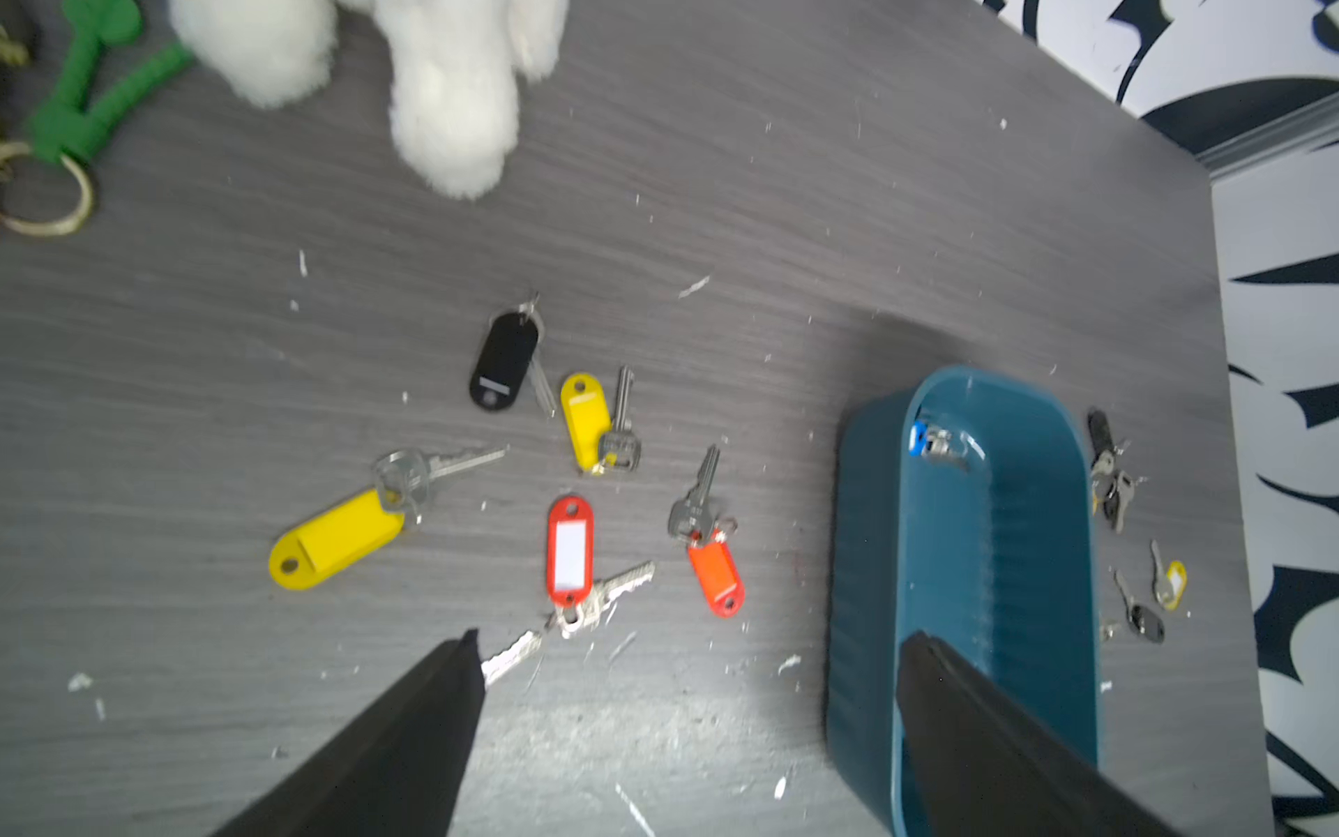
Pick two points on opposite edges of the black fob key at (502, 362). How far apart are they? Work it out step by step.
Real span: about 4.8 cm
Edges: (485, 409), (522, 313)
Span in pixels = sqrt((522 - 485)^2 + (409 - 313)^2) = 103 px
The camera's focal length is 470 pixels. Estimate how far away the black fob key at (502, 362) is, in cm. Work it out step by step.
Depth = focal length * real span / span in pixels = 470 * 4.8 / 103 = 21.9 cm
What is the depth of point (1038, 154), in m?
0.44
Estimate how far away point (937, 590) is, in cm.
32.0
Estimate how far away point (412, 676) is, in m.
0.08
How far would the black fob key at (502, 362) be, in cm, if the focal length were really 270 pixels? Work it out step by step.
Depth = focal length * real span / span in pixels = 270 * 4.8 / 103 = 12.6 cm
